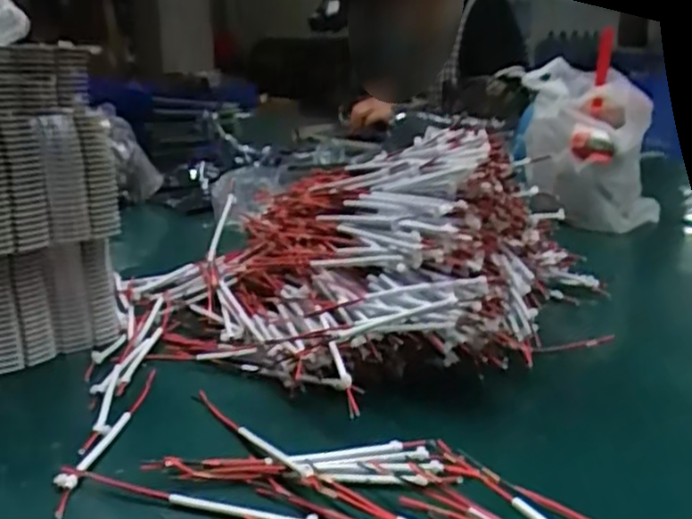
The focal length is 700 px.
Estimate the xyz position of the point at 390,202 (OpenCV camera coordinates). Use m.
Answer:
(0.031, -0.040, 0.487)

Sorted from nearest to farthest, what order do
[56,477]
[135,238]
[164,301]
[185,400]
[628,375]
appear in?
[56,477], [185,400], [164,301], [628,375], [135,238]

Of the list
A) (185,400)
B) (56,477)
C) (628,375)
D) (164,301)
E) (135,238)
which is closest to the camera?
(56,477)

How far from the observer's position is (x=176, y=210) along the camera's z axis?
2.997ft

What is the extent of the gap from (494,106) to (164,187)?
49.1cm

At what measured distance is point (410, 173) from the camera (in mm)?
483

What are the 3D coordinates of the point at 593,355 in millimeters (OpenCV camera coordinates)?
(297, 115, 839)

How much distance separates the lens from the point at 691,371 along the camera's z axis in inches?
32.04

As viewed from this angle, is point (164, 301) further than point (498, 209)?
Yes

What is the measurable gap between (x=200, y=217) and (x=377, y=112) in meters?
0.587

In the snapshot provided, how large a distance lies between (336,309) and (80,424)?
165mm

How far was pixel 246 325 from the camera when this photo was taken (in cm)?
48.6

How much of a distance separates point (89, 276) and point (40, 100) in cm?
13.4

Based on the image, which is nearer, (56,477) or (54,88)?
(56,477)

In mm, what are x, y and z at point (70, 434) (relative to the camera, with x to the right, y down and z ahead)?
(-156, 99, 394)

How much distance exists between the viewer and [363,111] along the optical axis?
1.400 metres

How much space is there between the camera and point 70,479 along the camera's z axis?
0.348m

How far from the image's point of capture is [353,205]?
500mm

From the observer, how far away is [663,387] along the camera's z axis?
2.692 feet

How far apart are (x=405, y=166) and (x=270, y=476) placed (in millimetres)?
235

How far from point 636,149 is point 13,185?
60.9 centimetres

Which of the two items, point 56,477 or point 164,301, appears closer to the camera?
point 56,477

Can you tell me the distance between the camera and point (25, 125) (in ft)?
1.450
